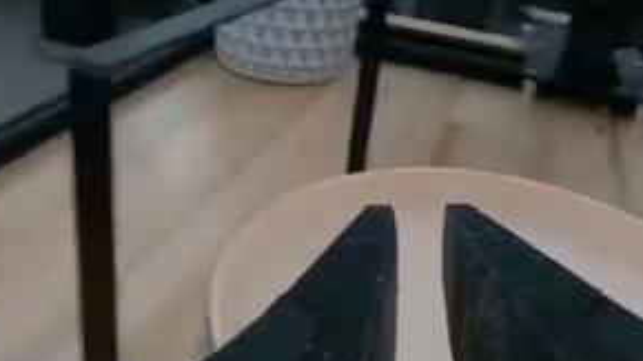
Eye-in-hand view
Query: Q: distance between the spot at <171, 317> and the spot at <185, 209>? Measure in mm.
Result: Around 101 millimetres
Query: Pick the nearer of the spot at <340, 69> and the spot at <200, 200>.
Result: The spot at <200, 200>
Query: From where this photo was taken, how far away is the spot at <333, 49>? Measure in mm.
Result: Around 639 millimetres
Query: Estimate the camera's range to the spot at <171, 317>. Measure in mm.
Result: Around 367 millimetres
Query: Which has the lower depth value, the spot at <185, 209> or the spot at <564, 306>?
Result: The spot at <564, 306>
